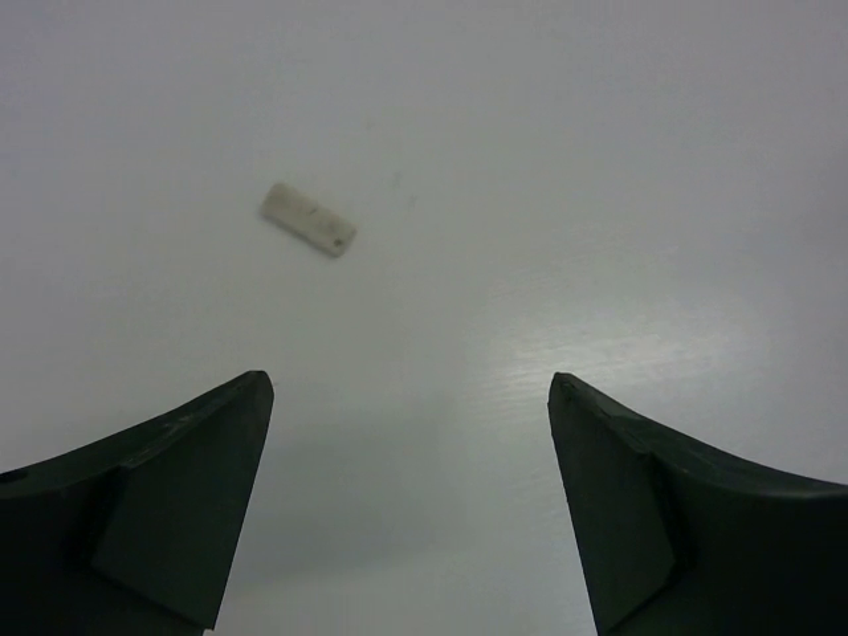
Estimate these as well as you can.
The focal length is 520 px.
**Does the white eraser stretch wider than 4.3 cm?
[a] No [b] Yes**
a

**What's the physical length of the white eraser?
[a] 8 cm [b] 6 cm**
b

